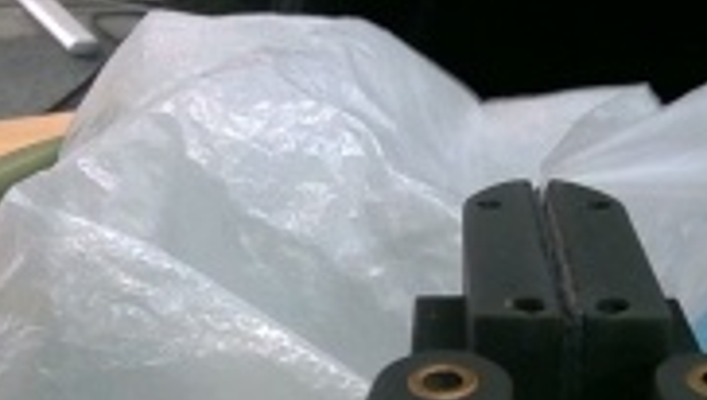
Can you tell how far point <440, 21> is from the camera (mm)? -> 1648mm
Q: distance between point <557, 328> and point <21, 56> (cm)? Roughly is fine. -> 190cm
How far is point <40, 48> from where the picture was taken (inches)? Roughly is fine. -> 74in
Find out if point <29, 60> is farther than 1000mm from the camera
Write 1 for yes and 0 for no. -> 1
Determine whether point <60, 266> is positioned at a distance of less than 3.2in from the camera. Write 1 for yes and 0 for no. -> 0
